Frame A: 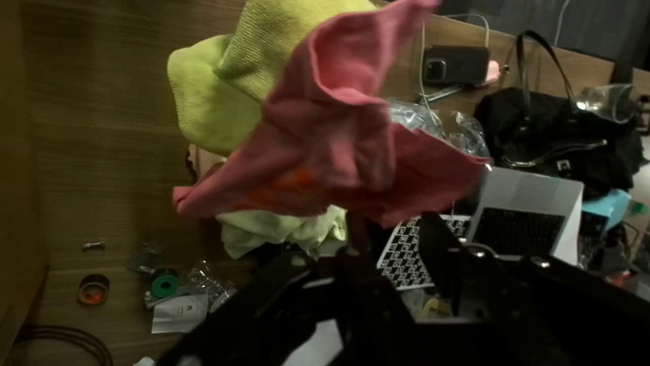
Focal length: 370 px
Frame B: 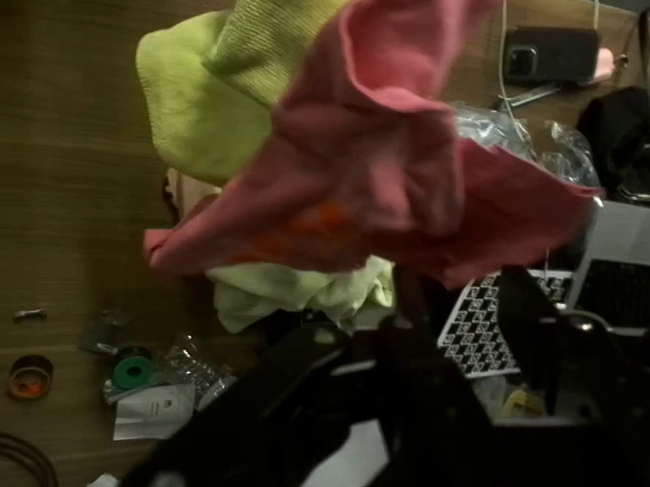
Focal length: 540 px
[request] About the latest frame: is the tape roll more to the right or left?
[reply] left
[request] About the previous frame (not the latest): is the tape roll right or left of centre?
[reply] left
